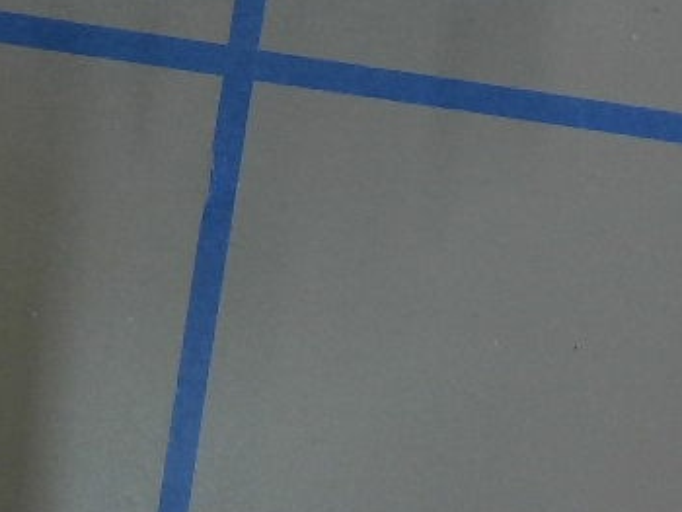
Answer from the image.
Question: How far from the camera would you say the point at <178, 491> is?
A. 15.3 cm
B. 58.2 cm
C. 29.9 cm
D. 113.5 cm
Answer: C. 29.9 cm

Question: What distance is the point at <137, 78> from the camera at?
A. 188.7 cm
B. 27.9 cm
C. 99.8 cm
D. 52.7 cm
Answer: B. 27.9 cm

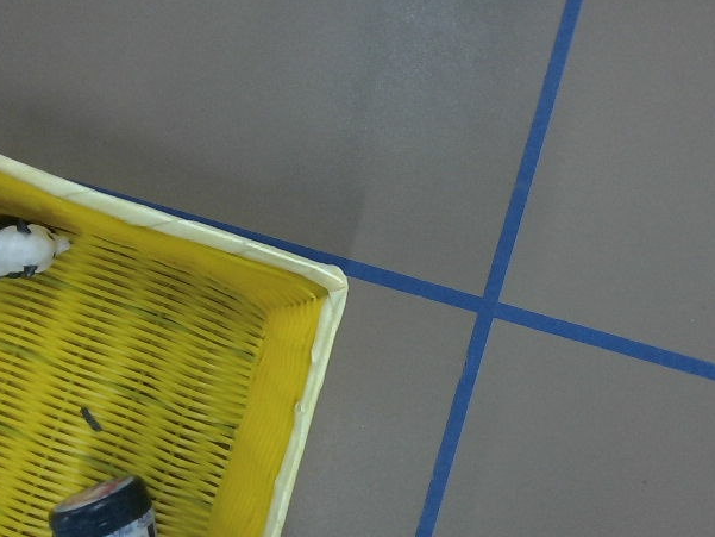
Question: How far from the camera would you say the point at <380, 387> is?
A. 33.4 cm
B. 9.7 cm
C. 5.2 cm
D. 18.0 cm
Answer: A. 33.4 cm

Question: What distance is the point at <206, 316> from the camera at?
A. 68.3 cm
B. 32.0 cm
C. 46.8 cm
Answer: B. 32.0 cm

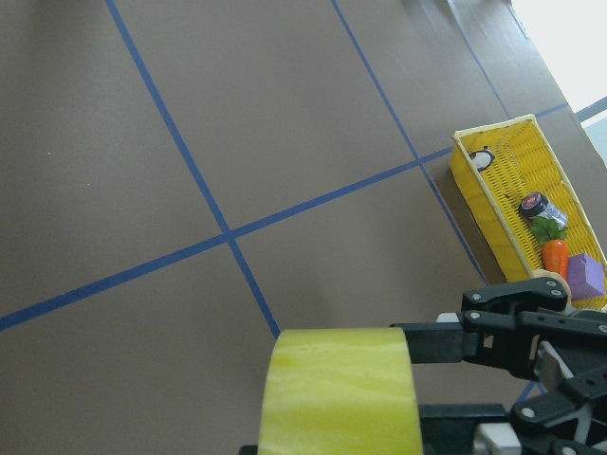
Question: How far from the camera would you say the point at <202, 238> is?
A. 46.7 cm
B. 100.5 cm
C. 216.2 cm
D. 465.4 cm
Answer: A. 46.7 cm

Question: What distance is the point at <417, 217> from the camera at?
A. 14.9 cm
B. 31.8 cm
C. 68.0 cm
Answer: C. 68.0 cm

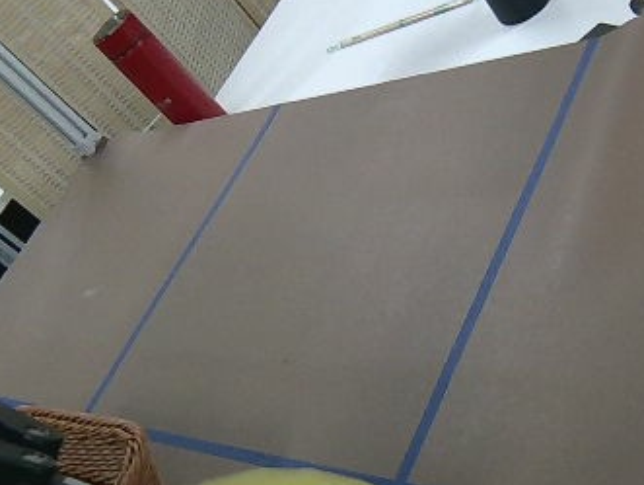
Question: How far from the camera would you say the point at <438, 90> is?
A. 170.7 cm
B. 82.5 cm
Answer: B. 82.5 cm

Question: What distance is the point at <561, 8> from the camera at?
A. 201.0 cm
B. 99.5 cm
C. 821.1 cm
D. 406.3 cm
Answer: B. 99.5 cm

